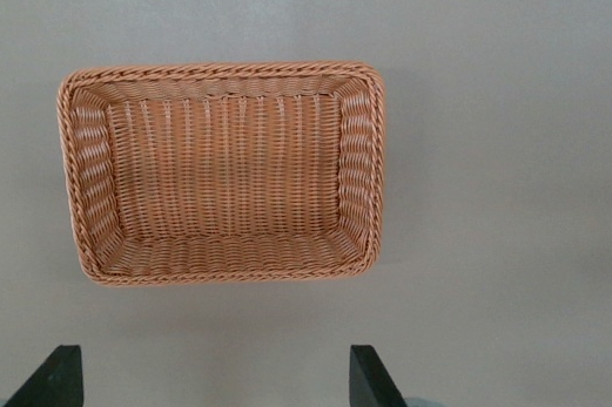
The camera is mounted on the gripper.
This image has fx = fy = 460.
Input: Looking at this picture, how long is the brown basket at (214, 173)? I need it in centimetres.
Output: At its longest, the brown basket at (214, 173) measures roughly 33.9 centimetres.
